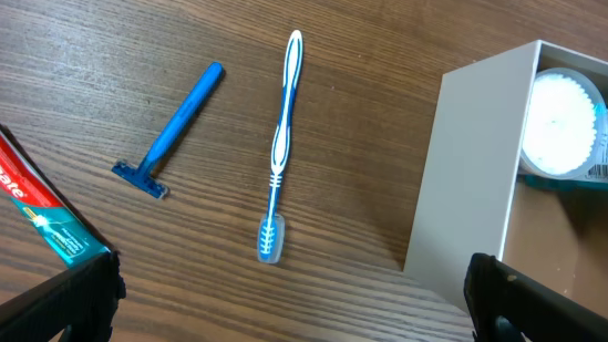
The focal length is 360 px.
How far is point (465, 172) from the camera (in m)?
0.26
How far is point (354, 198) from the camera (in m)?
0.31
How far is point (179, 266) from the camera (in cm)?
27.9
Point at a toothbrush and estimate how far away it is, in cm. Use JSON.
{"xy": [280, 143], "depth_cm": 28.7}
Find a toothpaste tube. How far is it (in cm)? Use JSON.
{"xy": [24, 198], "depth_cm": 24.4}
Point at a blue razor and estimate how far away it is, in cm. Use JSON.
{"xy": [176, 123], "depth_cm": 26.6}
